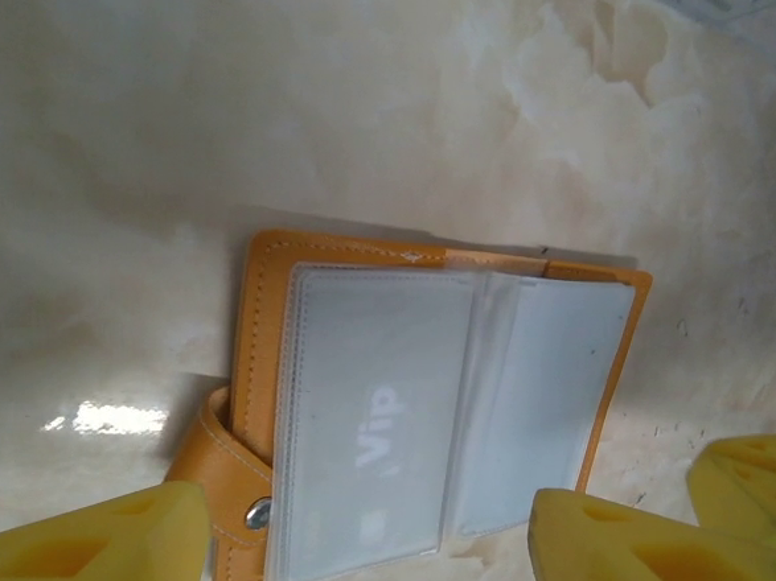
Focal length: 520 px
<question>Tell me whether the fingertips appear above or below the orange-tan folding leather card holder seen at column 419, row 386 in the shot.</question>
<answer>below</answer>
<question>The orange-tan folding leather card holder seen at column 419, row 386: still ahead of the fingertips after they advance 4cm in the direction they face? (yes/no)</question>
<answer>yes</answer>
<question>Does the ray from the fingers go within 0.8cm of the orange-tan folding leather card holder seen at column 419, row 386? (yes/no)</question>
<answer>no</answer>
